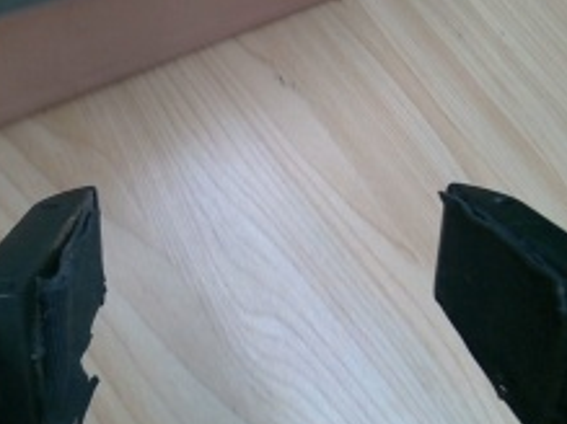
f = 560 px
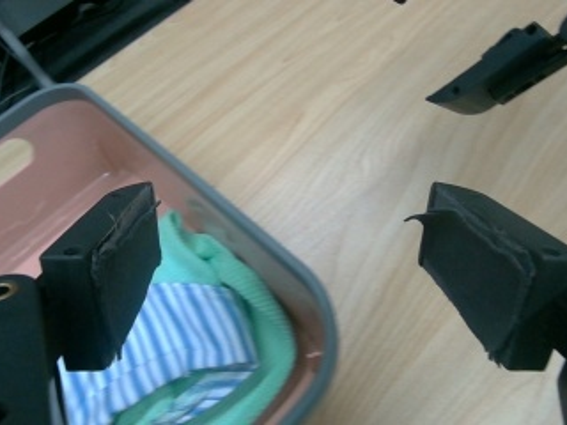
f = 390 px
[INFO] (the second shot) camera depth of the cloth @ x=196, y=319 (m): 0.216
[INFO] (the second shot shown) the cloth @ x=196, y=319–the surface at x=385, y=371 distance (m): 0.109
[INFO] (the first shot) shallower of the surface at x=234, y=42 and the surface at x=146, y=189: surface at x=146, y=189
